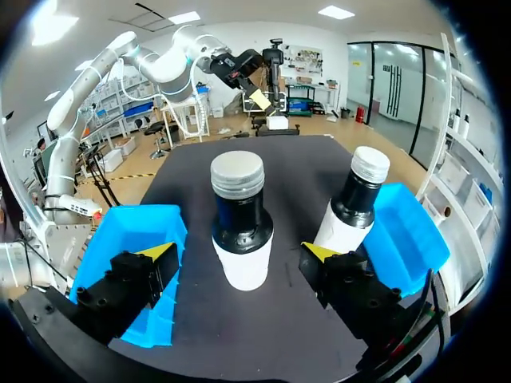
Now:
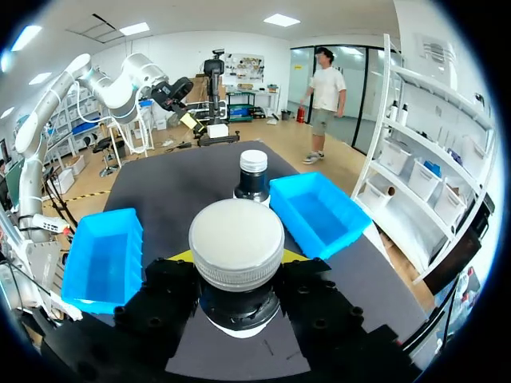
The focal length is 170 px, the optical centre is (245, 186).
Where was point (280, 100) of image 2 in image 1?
[340, 97]
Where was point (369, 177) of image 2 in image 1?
[427, 192]
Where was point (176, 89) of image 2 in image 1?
[242, 62]
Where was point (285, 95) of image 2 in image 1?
[344, 92]
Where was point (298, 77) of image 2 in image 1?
[356, 74]
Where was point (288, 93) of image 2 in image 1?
[347, 91]
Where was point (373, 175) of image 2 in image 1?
[431, 191]
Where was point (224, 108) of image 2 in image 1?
[284, 100]
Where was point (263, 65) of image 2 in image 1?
[321, 59]
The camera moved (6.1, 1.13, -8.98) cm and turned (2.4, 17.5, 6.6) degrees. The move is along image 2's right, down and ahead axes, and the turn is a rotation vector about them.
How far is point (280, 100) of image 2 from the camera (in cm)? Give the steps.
Match in image 1: (340, 97)
Lens distortion: too large to triangulate
Depth ≈ 445.6 cm
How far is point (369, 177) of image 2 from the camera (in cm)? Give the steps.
Match in image 1: (427, 192)
Lens distortion: too large to triangulate
Depth ≈ 130.6 cm
